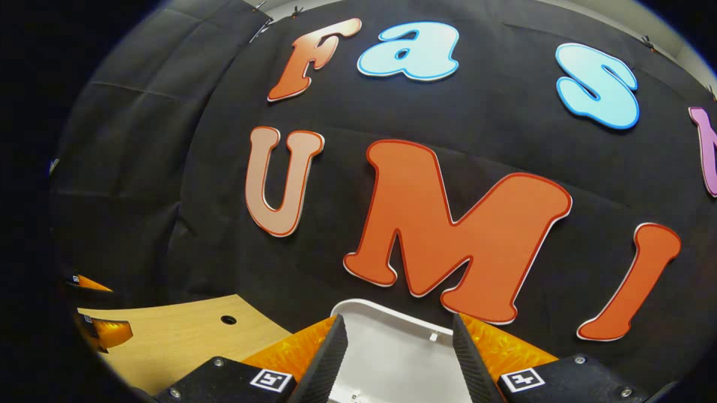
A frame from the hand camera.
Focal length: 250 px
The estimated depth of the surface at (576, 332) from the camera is 9.0 inches.
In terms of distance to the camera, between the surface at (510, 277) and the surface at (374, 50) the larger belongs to the surface at (374, 50).
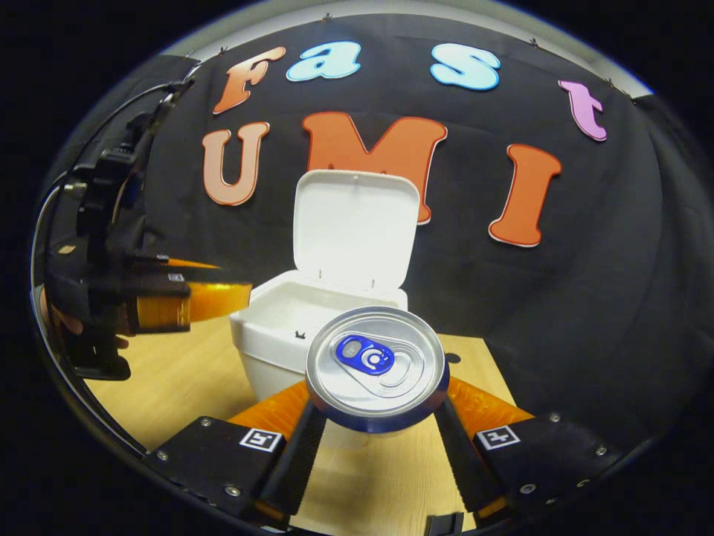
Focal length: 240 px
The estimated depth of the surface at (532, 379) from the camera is 22.1 inches.
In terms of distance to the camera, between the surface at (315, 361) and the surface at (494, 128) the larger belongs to the surface at (494, 128).
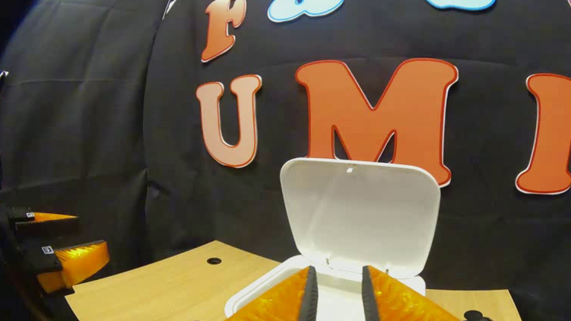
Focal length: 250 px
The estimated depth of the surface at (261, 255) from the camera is 29.7 inches.
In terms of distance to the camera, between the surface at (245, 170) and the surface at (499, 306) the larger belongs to the surface at (245, 170).
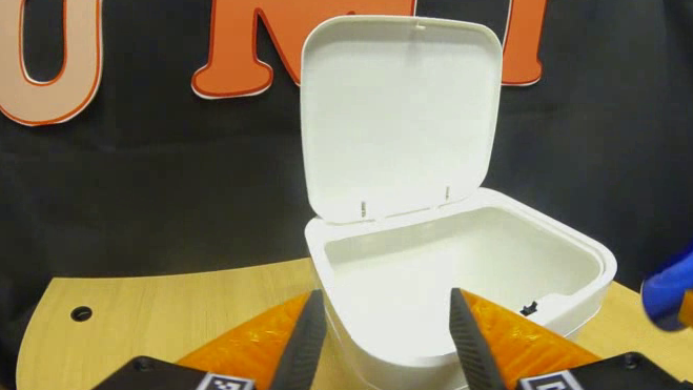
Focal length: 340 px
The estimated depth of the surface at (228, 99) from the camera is 19.6 inches.
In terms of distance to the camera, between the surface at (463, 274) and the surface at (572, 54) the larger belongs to the surface at (572, 54).
